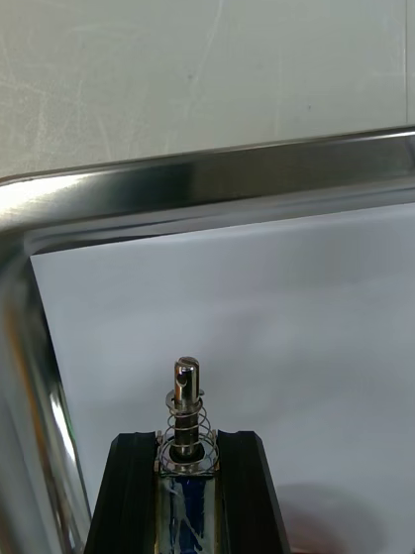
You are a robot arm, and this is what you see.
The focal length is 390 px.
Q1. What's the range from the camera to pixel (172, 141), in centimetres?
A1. 11.6 cm

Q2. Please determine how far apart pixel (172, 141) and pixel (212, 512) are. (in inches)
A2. 3.9 in

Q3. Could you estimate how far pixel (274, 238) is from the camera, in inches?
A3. 4.9 in

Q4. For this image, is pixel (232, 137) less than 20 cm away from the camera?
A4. Yes

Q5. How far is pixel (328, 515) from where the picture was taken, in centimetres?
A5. 15.9 cm

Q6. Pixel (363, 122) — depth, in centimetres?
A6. 12.3 cm

